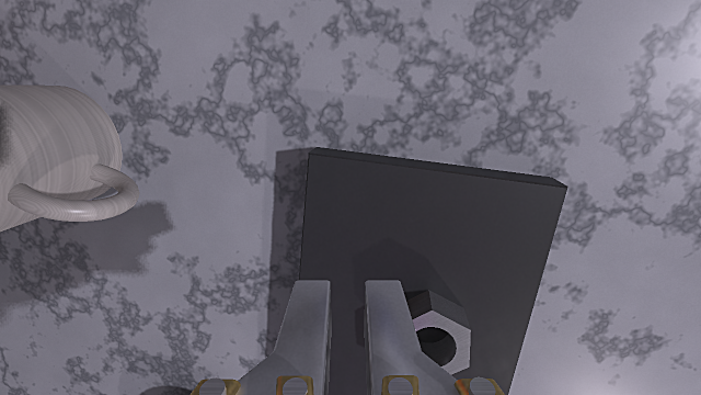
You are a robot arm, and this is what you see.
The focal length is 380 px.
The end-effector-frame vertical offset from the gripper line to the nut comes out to 70 millimetres down.
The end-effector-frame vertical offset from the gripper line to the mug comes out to 2 millimetres up.
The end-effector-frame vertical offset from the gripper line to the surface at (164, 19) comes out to 61 millimetres up.
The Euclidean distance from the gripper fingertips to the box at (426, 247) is 107 millimetres.
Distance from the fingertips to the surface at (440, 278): 115 millimetres.
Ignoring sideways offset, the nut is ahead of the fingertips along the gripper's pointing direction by 60 millimetres.
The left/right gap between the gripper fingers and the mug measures 145 millimetres to the left.
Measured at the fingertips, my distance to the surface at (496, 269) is 126 millimetres.
